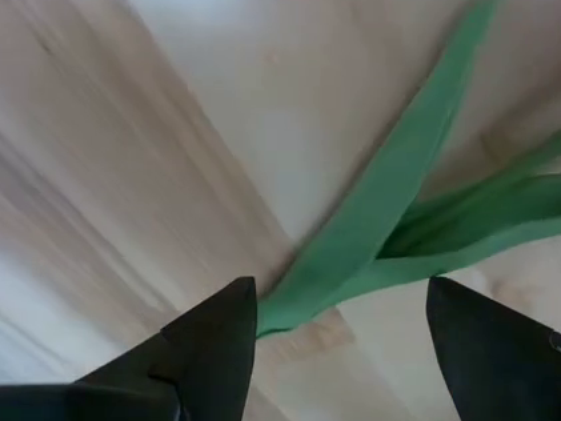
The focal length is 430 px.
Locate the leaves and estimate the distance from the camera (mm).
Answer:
(344, 292), 121 mm

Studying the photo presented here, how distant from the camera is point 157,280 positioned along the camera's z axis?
0.411 feet

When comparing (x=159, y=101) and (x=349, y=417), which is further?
(x=349, y=417)

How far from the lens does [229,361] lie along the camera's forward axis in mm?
81

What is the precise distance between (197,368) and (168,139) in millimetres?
56

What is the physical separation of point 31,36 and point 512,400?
11.3 centimetres

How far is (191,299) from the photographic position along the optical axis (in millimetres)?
129

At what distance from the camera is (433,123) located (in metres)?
0.093

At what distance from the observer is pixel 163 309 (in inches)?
5.19

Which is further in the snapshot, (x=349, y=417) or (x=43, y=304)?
(x=349, y=417)

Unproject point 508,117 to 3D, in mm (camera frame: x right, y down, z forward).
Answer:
(51, -21, 94)

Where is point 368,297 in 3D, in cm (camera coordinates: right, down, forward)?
(2.6, 2.6, 12.6)

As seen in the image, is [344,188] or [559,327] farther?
[559,327]

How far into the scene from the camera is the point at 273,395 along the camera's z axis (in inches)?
6.05

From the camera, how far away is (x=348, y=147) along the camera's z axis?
100 millimetres

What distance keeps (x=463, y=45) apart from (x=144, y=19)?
63 mm

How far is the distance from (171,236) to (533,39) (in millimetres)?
96

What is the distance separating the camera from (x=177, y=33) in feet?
0.290
